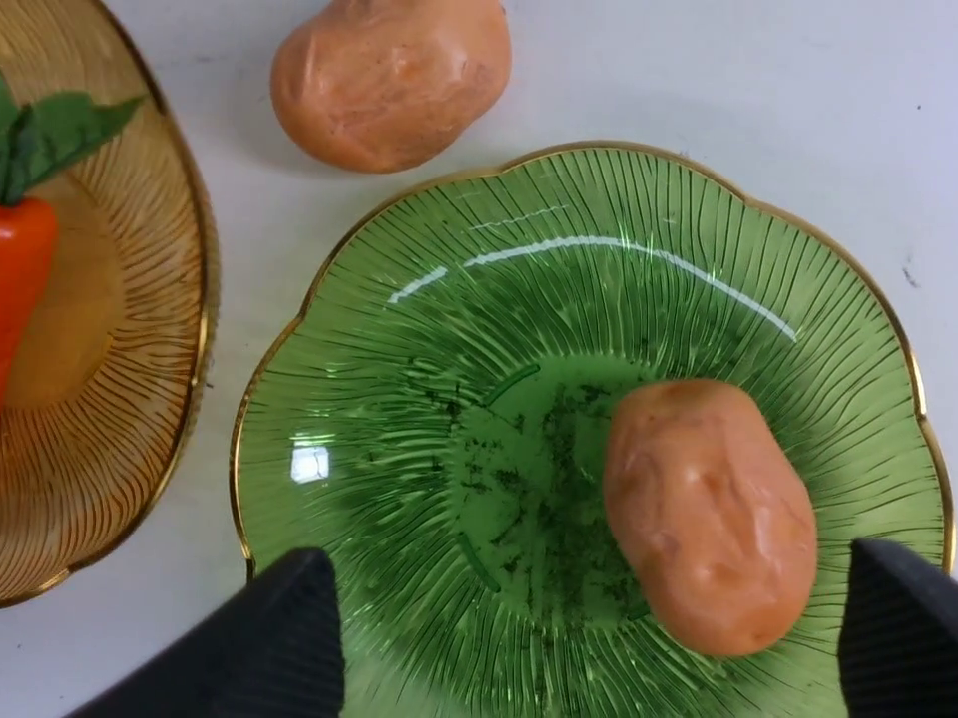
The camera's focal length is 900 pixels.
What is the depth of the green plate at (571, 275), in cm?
31.6
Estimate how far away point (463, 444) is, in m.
0.362
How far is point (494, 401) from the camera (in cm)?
36.2
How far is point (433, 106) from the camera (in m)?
0.322
